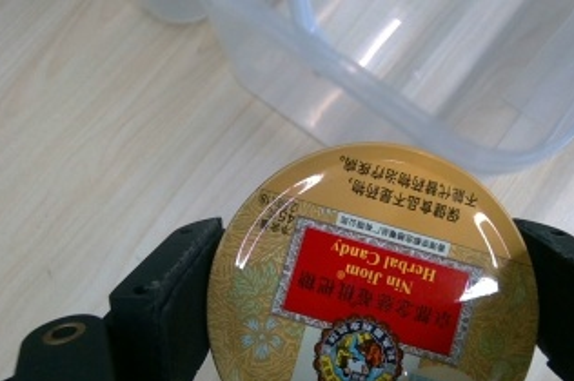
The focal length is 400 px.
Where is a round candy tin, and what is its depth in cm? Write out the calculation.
Position in the image: (371, 300)
Edges: (209, 289), (534, 289)
Apparent span = 534 − 209 = 325 px
Actual span ≈ 6.7 cm
Depth = focal length × actual span ÷ apparent span = 400 × 6.7 ÷ 325 = 8.2 cm
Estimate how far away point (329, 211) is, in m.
0.081
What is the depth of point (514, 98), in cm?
25.3
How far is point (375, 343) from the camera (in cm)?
7.9
